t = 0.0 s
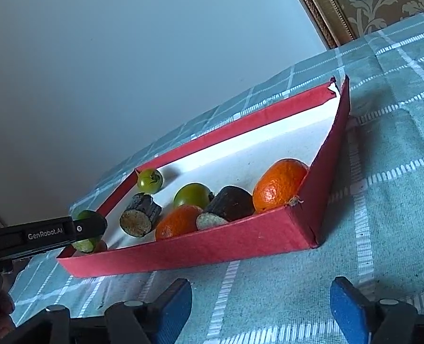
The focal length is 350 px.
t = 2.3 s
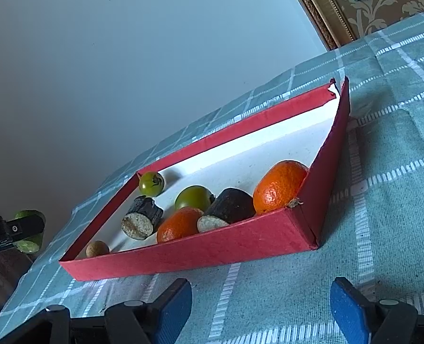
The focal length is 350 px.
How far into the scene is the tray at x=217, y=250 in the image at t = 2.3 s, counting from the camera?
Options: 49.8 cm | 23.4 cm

23.4 cm

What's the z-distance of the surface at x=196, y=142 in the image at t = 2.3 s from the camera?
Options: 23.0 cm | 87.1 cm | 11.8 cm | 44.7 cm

44.7 cm

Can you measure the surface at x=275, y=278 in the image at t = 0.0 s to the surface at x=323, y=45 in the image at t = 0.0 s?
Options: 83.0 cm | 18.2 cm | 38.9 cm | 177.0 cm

83.0 cm

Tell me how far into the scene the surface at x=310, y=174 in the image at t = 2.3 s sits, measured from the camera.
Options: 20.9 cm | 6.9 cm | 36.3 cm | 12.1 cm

20.9 cm

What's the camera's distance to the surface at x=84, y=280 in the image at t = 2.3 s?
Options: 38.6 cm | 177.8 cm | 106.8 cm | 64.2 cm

38.6 cm

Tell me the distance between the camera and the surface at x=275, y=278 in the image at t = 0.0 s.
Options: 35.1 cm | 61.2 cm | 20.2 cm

20.2 cm

